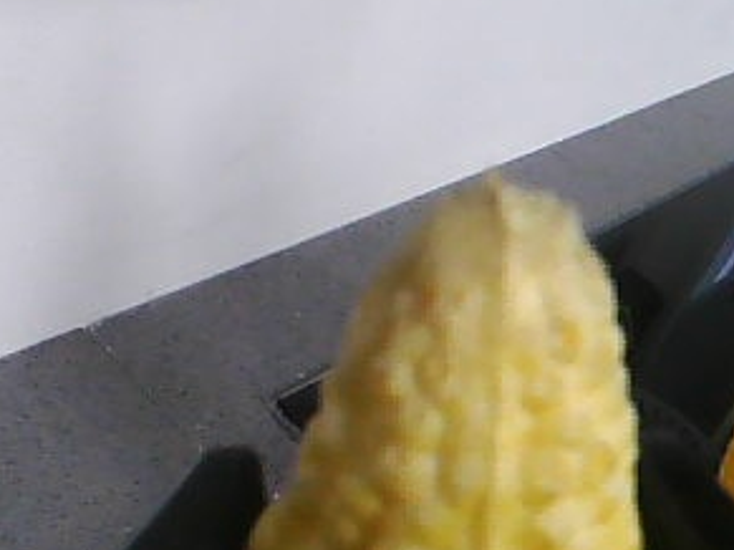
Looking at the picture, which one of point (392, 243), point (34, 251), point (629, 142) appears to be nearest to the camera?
point (34, 251)

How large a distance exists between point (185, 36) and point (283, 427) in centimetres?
23.7

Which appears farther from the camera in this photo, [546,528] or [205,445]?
[205,445]

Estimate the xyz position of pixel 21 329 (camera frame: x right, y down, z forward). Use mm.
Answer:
(-189, 29, 700)

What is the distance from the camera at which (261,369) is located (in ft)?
2.495

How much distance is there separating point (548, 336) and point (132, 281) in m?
0.667

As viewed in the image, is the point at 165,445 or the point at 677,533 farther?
the point at 165,445

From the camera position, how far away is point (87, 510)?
652 millimetres

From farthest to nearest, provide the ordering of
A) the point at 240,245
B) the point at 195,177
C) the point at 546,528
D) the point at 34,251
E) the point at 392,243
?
1. the point at 392,243
2. the point at 240,245
3. the point at 195,177
4. the point at 34,251
5. the point at 546,528

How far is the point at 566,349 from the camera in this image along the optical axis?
0.321 ft

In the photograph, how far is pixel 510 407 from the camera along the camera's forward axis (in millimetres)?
95

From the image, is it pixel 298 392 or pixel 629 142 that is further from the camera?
pixel 629 142

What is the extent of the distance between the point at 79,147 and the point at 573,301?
555 mm

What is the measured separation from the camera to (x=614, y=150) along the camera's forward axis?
1.091m

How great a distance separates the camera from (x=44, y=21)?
550 mm

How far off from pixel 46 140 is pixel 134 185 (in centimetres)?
8.5

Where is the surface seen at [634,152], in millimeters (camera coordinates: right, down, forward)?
(240, -110, 1101)

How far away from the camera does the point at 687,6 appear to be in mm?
1082

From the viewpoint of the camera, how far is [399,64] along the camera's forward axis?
0.798 meters

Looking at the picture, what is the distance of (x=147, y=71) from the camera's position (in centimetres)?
62.5

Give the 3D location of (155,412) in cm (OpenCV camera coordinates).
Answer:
(-11.8, 7.7, 71.1)

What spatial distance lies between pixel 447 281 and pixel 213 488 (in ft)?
0.101
